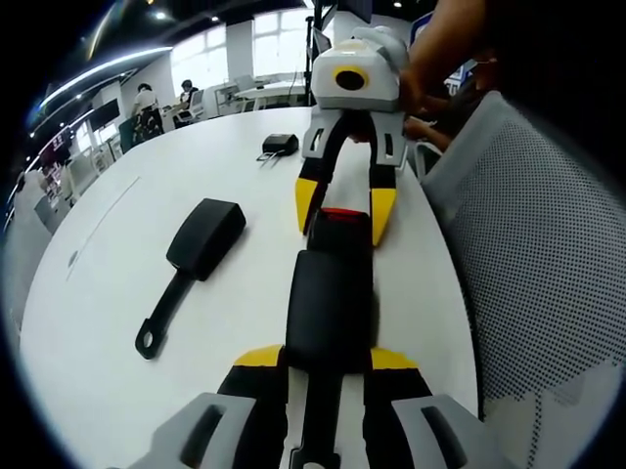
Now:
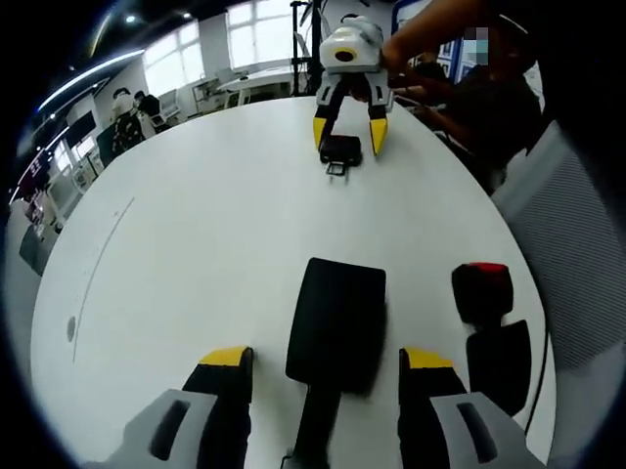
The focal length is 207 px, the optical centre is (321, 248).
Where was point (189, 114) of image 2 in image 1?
[210, 116]
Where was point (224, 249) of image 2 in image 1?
[179, 197]
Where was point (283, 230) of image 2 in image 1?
[217, 187]
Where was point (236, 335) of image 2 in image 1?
[162, 240]
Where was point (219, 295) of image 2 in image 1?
[165, 220]
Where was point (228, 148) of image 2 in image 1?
[213, 140]
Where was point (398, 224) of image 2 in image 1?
hidden
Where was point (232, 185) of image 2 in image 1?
[202, 163]
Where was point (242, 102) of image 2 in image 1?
[256, 109]
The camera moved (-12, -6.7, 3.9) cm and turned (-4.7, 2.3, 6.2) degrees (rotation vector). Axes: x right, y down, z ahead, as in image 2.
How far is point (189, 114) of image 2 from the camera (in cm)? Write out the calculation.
In image 1: (210, 116)
Lens distortion: too large to triangulate
Estimated depth ~ 294.0 cm
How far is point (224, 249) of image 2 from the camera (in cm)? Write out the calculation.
In image 1: (179, 197)
Lens distortion: too large to triangulate
Estimated depth ~ 17.6 cm
